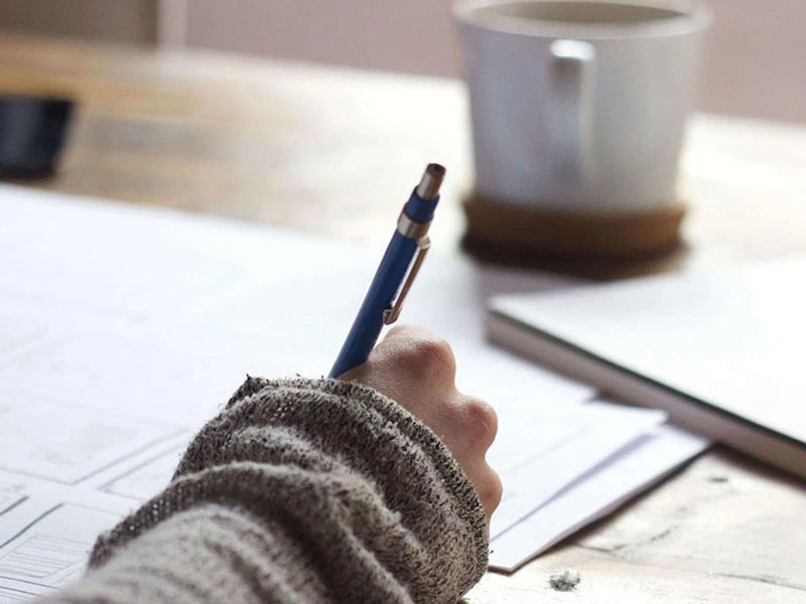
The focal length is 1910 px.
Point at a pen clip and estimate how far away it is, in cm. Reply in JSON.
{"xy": [409, 281], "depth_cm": 61.3}
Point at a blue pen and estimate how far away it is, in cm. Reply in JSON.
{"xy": [394, 271], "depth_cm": 60.8}
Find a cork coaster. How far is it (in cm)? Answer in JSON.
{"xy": [571, 230], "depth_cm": 94.7}
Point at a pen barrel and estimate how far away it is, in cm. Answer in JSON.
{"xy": [376, 304], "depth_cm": 61.1}
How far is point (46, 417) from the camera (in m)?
0.714
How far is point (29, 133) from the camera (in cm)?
112.3
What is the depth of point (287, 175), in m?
1.103
